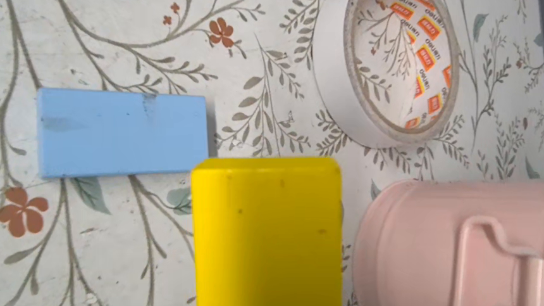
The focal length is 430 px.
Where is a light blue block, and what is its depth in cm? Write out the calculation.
Pixel: (102, 132)
Edge pixels: (38, 133), (207, 130)
Size in the image = √((207 - 38)² + (133 - 130)²) = 169 px
Physical size ≈ 6.0 cm
Depth = focal length · physical size / size in the image = 430 · 6.0 / 169 = 15.3 cm
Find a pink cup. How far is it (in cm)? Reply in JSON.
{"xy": [482, 264], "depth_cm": 17.0}
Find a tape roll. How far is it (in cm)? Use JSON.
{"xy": [385, 50], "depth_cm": 25.7}
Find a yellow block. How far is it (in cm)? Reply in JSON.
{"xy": [267, 206], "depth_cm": 8.5}
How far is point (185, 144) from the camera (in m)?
0.169
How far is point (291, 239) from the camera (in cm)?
8.5
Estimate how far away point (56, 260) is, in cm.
15.6
